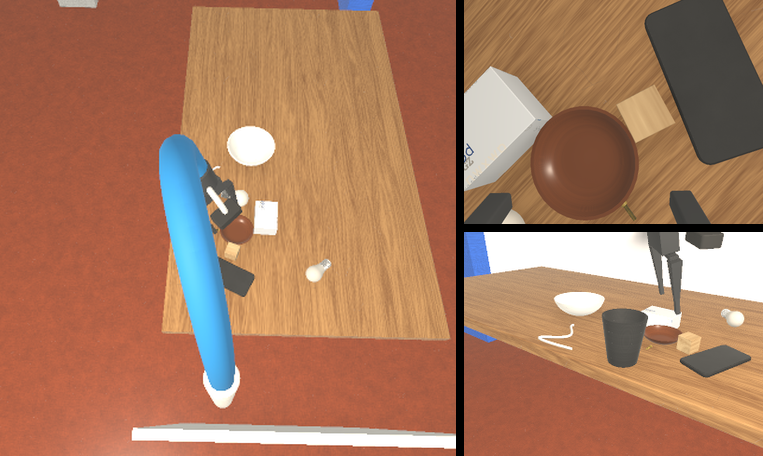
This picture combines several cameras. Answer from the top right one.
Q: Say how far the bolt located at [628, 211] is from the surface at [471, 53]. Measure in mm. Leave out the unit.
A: 233
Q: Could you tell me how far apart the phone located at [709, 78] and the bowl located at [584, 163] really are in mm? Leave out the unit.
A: 136
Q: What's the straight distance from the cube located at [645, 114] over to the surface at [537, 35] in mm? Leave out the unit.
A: 146
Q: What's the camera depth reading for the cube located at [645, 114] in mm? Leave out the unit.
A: 182
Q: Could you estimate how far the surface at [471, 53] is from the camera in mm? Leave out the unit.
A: 255
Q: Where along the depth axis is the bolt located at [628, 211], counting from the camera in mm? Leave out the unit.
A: 206
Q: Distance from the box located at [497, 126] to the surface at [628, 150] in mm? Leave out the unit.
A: 113
